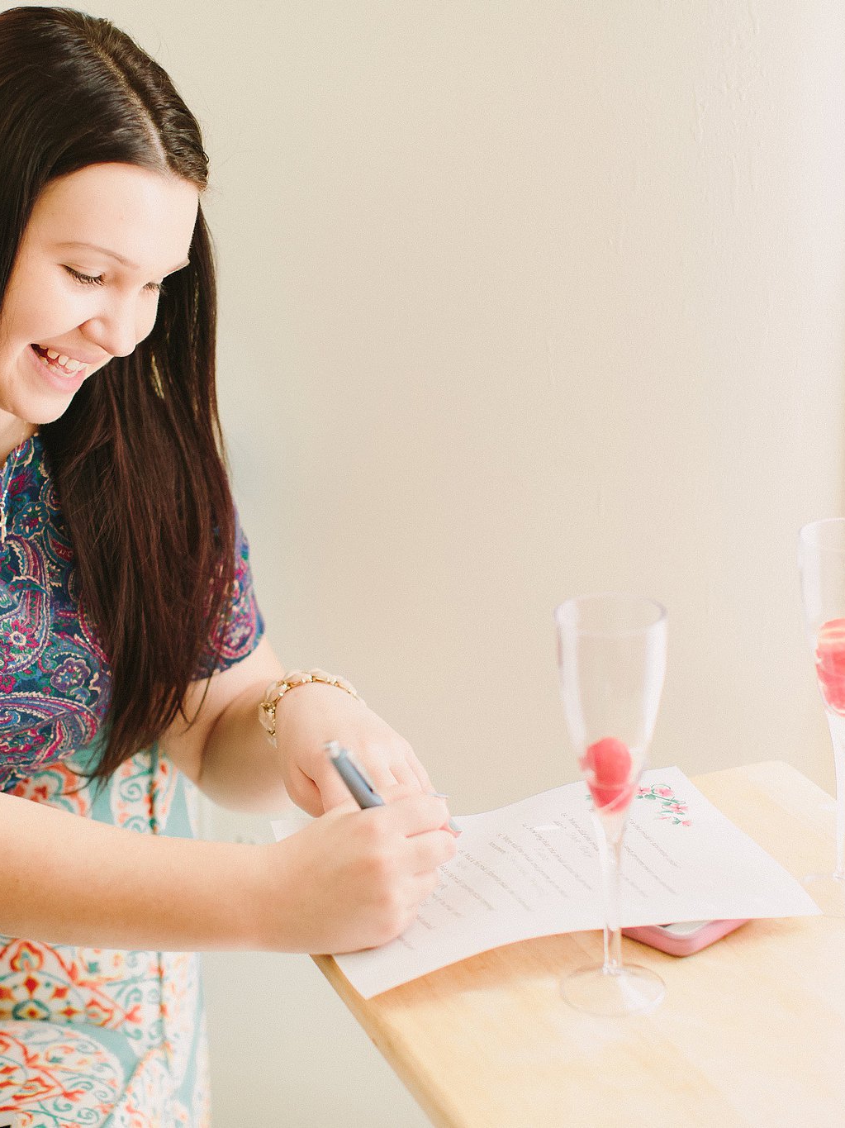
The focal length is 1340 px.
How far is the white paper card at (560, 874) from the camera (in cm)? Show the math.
Edge pixels: (336, 960), (791, 874)
Real size ≈ 31.2 cm
Size in pixels = √((791 − 336)² + (960 − 874)²) = 463 px
Depth = focal length × real size ÷ size in pixels = 1340 × 31.2 ÷ 463 = 90.3 cm
